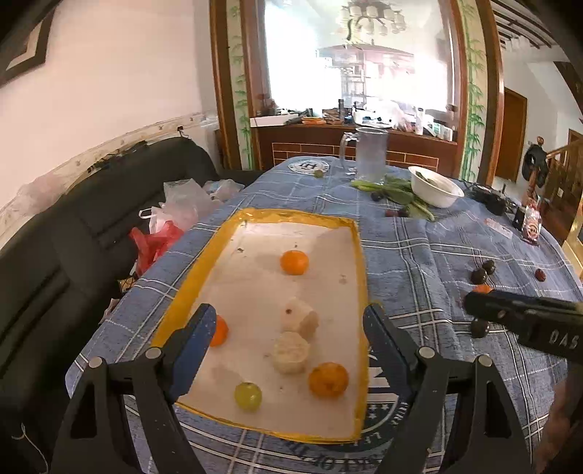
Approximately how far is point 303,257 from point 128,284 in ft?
2.436

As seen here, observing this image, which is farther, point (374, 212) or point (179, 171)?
point (179, 171)

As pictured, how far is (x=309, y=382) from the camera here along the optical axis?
164mm

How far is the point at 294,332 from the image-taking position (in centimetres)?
19.0

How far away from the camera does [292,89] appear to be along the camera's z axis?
4.032ft

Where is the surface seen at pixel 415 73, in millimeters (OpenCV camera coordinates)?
(726, -1002, 854)

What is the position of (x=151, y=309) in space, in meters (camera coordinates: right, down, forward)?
(-0.176, 0.081, 0.237)

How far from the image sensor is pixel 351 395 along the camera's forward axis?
0.161 m

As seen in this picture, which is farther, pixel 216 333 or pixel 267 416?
pixel 216 333

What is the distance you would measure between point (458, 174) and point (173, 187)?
1.410 meters

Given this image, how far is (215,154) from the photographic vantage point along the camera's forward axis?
1608 millimetres

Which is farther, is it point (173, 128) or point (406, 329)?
point (173, 128)

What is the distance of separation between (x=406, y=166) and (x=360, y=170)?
0.723m

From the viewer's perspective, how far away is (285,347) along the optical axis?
17.7 cm

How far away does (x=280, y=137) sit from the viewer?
1.220 m

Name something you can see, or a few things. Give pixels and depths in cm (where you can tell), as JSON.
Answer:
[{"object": "glass pitcher", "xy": [370, 155]}, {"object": "green grape", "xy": [248, 396], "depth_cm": 15.1}, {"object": "yellow-rimmed white tray", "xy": [222, 241], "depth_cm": 30.9}, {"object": "black sofa", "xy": [55, 237]}, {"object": "white bowl", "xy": [435, 190], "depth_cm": 38.8}]

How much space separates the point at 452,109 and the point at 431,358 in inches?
56.60

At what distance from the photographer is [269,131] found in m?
1.228
